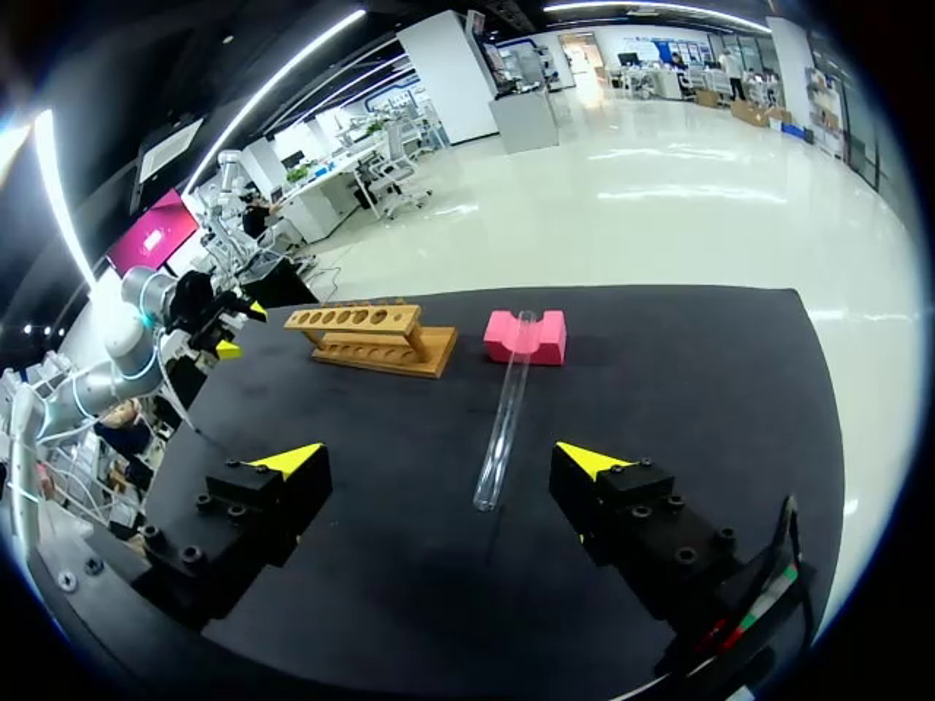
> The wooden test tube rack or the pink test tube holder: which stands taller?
the wooden test tube rack
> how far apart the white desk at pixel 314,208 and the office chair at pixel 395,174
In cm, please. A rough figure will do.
123 cm
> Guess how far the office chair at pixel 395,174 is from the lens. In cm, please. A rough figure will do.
286 cm
